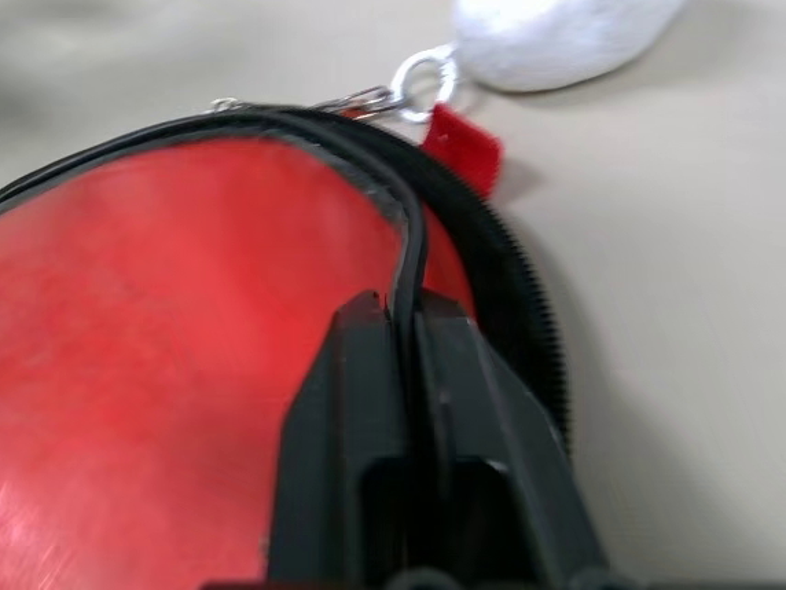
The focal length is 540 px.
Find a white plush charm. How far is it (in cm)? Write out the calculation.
Position in the image: (558, 6)
Endpoints: (455, 10), (678, 10)
Apparent span = 678 − 455 = 223 px
Actual span ≈ 6.2 cm
Depth = focal length × actual span ÷ apparent span = 540 × 6.2 ÷ 223 = 15.0 cm
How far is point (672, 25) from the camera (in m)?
0.174
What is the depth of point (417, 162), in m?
0.138
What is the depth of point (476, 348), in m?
0.072
